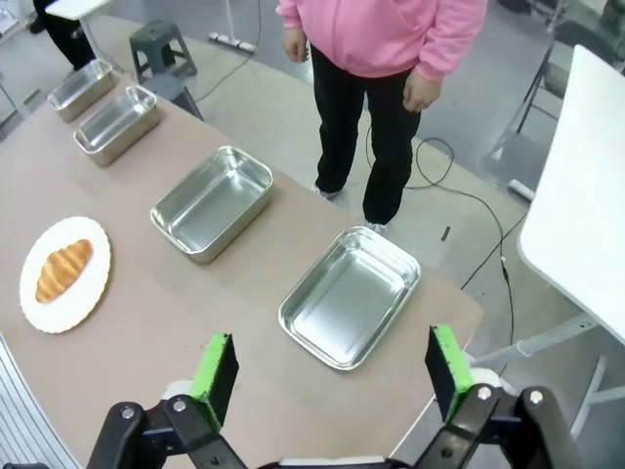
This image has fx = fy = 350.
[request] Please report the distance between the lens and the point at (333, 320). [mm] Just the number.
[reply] 495
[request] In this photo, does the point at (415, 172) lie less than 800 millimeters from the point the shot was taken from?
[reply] no
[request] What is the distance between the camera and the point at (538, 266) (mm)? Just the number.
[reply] 534
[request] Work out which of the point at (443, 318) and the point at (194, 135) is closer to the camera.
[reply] point at (443, 318)
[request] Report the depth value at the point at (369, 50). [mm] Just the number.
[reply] 711
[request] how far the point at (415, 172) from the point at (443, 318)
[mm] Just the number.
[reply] 1381
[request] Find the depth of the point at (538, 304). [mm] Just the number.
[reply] 1396
